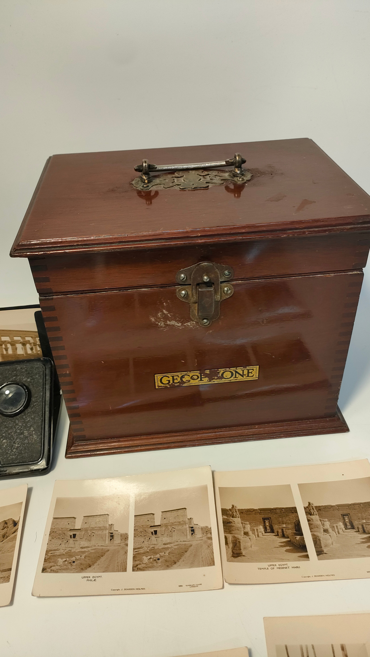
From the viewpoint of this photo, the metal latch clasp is 45 centimeters away.
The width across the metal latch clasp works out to 4 centimeters.
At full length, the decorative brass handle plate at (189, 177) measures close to 8 centimeters.
